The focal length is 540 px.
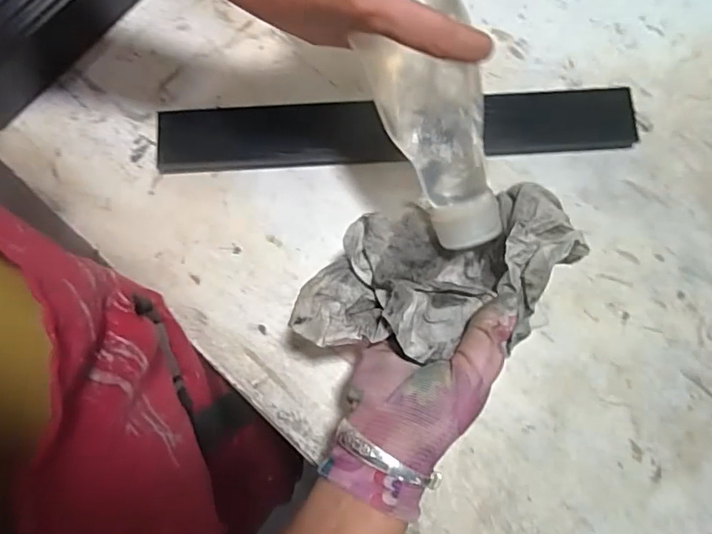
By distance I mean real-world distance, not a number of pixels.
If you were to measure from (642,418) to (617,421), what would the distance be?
0.062 ft

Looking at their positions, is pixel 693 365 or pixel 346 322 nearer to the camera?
pixel 346 322

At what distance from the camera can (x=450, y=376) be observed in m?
0.30

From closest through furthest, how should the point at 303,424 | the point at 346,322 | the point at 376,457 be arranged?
the point at 376,457 < the point at 346,322 < the point at 303,424

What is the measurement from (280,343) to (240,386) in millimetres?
44

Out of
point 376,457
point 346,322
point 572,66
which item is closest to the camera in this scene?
point 376,457

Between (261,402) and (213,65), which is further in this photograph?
(213,65)

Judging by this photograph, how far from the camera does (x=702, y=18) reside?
0.48m

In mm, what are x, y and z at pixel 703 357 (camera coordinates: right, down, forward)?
(271, 70, 421)

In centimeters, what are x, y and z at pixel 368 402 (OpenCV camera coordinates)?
(0.7, 7.8, 31.2)

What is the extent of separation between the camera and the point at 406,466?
296mm

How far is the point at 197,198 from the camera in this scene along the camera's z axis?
0.45m

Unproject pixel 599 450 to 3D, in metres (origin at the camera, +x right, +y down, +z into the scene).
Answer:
(0.183, 0.138, 0.405)

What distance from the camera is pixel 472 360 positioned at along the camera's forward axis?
0.30 m

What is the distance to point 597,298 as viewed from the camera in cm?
42.9

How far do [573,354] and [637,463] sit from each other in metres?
0.09

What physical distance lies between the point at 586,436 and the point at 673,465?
0.217 ft

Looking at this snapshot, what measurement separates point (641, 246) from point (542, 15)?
0.22 meters

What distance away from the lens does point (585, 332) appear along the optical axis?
42.4cm

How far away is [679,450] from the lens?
40.6 cm

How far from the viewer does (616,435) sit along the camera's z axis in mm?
408

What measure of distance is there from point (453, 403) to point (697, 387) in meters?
0.24

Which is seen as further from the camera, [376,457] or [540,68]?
[540,68]
